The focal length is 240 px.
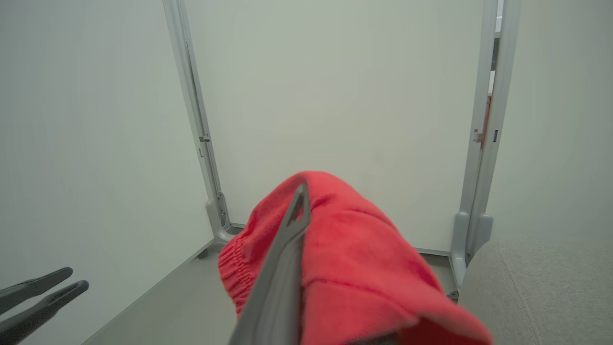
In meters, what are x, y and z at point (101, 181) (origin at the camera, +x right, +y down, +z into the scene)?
(-0.545, 0.027, 0.607)

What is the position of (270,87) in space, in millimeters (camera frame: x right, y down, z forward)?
(-130, -306, 849)

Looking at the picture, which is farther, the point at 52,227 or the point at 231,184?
the point at 231,184

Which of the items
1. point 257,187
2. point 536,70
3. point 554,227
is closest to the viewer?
point 536,70

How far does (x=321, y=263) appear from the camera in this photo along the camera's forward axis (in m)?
0.07

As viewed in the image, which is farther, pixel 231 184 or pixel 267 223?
pixel 231 184

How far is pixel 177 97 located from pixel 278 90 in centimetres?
35.5

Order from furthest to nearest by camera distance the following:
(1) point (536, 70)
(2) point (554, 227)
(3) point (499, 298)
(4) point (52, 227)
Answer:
(2) point (554, 227) > (1) point (536, 70) > (4) point (52, 227) > (3) point (499, 298)

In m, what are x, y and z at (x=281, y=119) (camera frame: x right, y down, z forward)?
(-0.092, -0.196, 0.874)

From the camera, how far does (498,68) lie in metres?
0.61

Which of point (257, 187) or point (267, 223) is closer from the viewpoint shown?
point (267, 223)

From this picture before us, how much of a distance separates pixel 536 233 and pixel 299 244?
0.94 metres

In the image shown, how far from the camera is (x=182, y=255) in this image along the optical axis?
85.3cm

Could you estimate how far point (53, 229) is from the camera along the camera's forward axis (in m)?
0.52

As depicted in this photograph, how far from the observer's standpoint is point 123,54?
639mm

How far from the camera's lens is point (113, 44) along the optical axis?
0.61 m

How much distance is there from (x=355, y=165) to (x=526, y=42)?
1.849 ft

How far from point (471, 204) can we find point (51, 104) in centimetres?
116.1

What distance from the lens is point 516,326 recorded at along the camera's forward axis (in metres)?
0.30

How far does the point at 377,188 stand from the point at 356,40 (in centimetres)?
48.5

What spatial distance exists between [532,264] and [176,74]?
3.452 feet

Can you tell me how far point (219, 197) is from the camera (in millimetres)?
1087

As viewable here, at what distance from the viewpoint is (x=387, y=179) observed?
0.81m
